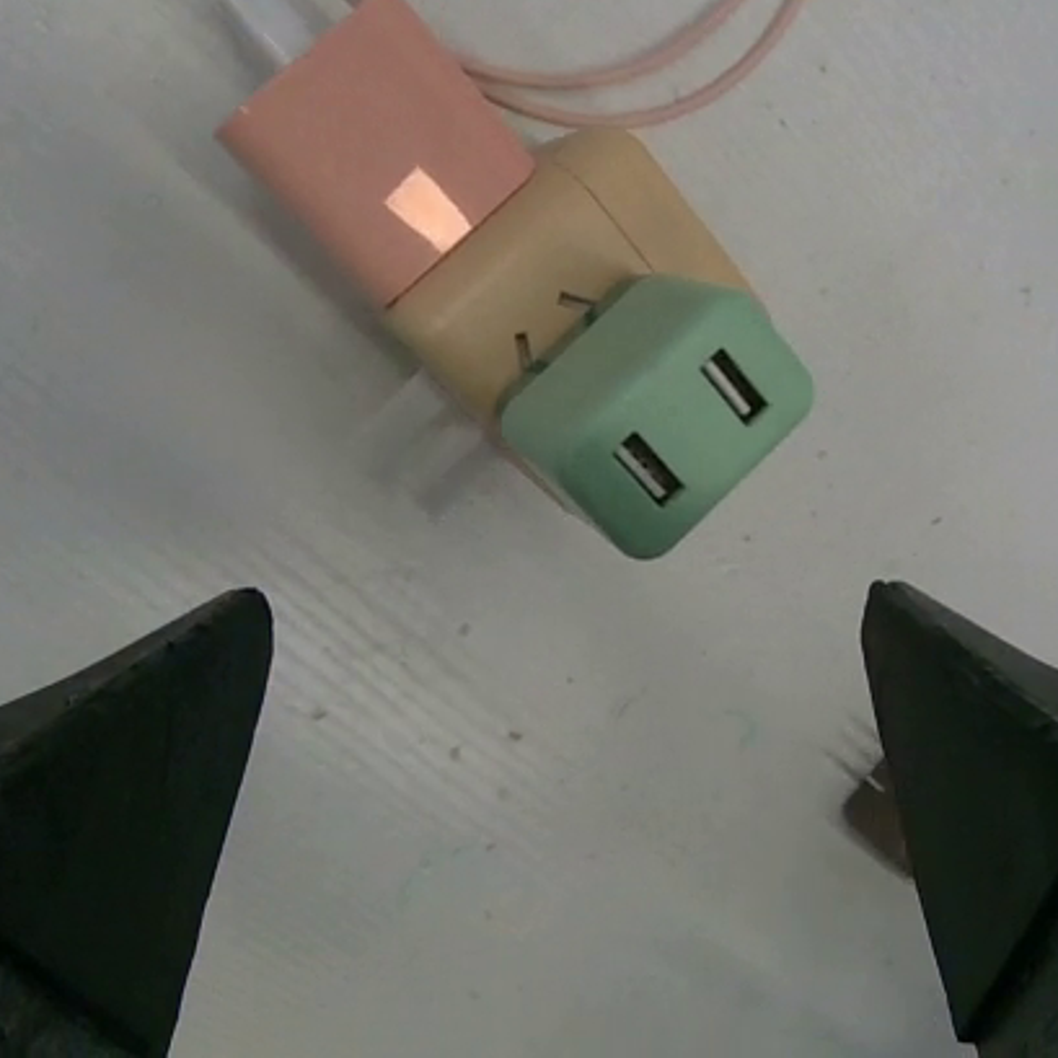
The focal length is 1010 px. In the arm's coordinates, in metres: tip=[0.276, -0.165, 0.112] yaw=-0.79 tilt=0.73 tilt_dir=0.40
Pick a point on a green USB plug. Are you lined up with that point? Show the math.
Green USB plug: at (658, 410)
Where the gripper would land if lowered straight down: (449, 475)
Offset right in the image ~ 0.014 m
Offset up in the image ~ 0.030 m
Image right, in the arm's axes = (cos(yaw), sin(yaw)) = (cos(-0.79), sin(-0.79)) = (0.704, -0.710)
Image up, in the arm's axes = (-sin(yaw), cos(yaw)) = (0.710, 0.704)
Move = offset right * image right + offset up * image up = 0.014 * (0.704, -0.710) + 0.030 * (0.710, 0.704) = (0.031, 0.011) m
Target = tip + move = (0.276, -0.165) + (0.031, 0.011) = (0.307, -0.154) m
Length of the move = sqrt(0.031**2 + 0.011**2) = 0.033 m
Lined up (within 0.02 m)? 0.033 >= 0.02, so no
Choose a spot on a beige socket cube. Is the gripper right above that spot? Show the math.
Beige socket cube: at (570, 254)
Where the gripper would land if lowered straight down: (449, 475)
Offset right in the image ~ 0.013 m
Offset up in the image ~ 0.052 m
Image right, in the arm's axes = (cos(yaw), sin(yaw)) = (cos(-0.79), sin(-0.79)) = (0.704, -0.710)
Image up, in the arm's axes = (-sin(yaw), cos(yaw)) = (0.710, 0.704)
Move = offset right * image right + offset up * image up = 0.013 * (0.704, -0.710) + 0.052 * (0.710, 0.704) = (0.046, 0.027) m
Target = tip + move = (0.276, -0.165) + (0.046, 0.027) = (0.322, -0.138) m
Length of the move = sqrt(0.046**2 + 0.027**2) = 0.053 m
Lined up (within 0.02 m)? 0.053 >= 0.02, so no
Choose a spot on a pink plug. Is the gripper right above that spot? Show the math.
Pink plug: at (378, 153)
Where the gripper would land if lowered straight down: (449, 475)
Offset right in the image ~ -0.019 m
Offset up in the image ~ 0.070 m
Image right, in the arm's axes = (cos(yaw), sin(yaw)) = (cos(-0.79), sin(-0.79)) = (0.704, -0.710)
Image up, in the arm's axes = (-sin(yaw), cos(yaw)) = (0.710, 0.704)
Move = offset right * image right + offset up * image up = -0.019 * (0.704, -0.710) + 0.070 * (0.710, 0.704) = (0.036, 0.063) m
Target = tip + move = (0.276, -0.165) + (0.036, 0.063) = (0.312, -0.102) m
Length of the move = sqrt(0.036**2 + 0.063**2) = 0.073 m
Lined up (within 0.02 m)? 0.073 >= 0.02, so no
